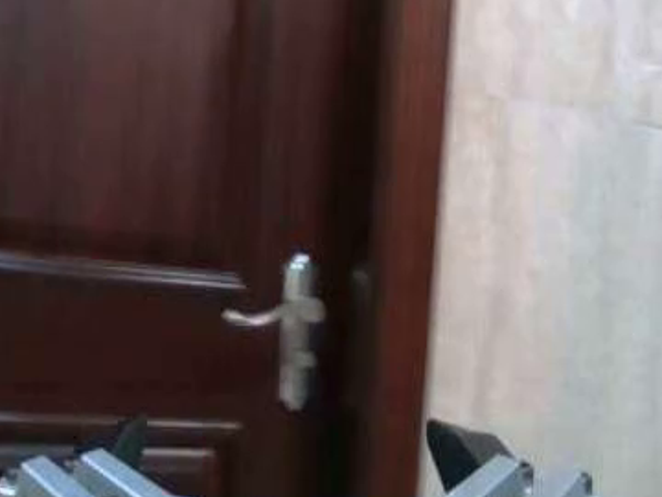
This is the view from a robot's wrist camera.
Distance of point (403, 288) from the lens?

Approximately 691 mm.

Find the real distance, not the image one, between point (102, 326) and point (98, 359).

Approximately 29 mm.

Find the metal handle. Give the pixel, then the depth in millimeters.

(293, 323), 745 mm

